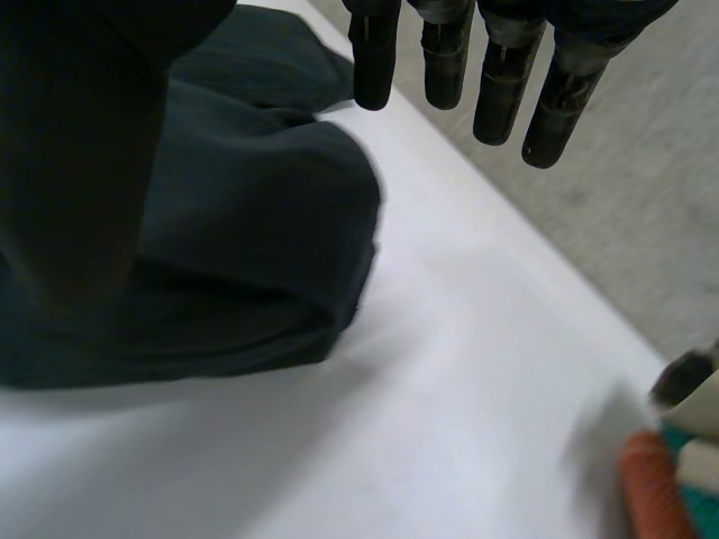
The picture puts the surface at (38, 460) at a depth of 0.150 m.
A string stretched from the surface at (420, 228) to the surface at (470, 182) would measure 0.239 m.
Measured from the camera, the closer of the surface at (500, 477) and the surface at (53, 411) is the surface at (53, 411).
Going straight from the surface at (500, 477) to the surface at (489, 344) covers 0.119 m.
Seen from the camera, the surface at (470, 182) lies at a depth of 0.636 m.
In camera coordinates, the surface at (420, 228) has a depth of 0.436 m.
Of the two, the surface at (489, 344) and the surface at (473, 414), the farther is the surface at (489, 344).
The straight-line distance between the surface at (53, 411) and the surface at (473, 414) is 0.237 m.
